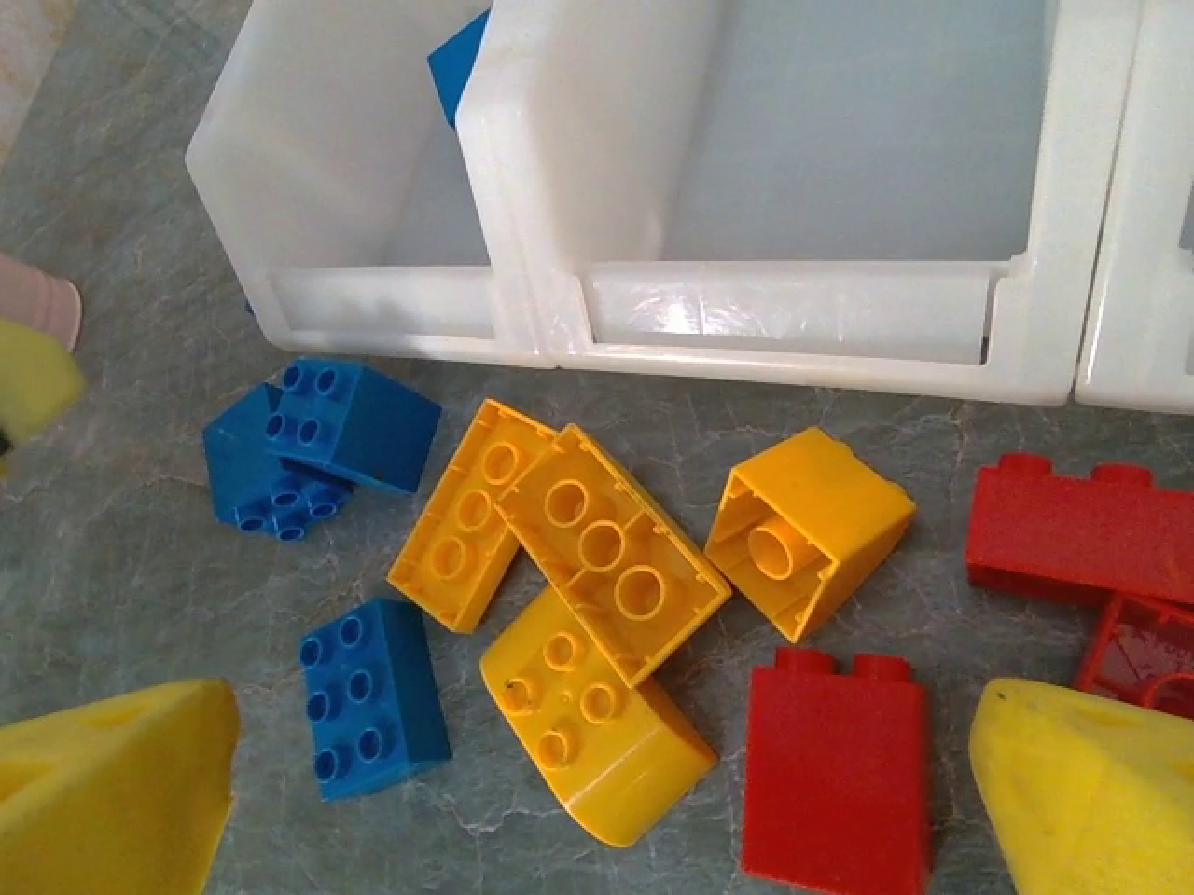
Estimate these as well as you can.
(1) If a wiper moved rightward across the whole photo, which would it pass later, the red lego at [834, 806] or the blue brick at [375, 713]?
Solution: The red lego
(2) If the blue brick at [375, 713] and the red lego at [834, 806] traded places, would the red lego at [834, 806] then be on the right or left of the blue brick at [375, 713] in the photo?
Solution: Left
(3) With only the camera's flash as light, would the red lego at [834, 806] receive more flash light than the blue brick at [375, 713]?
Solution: Yes
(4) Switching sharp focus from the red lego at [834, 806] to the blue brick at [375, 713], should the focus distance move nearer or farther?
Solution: Farther
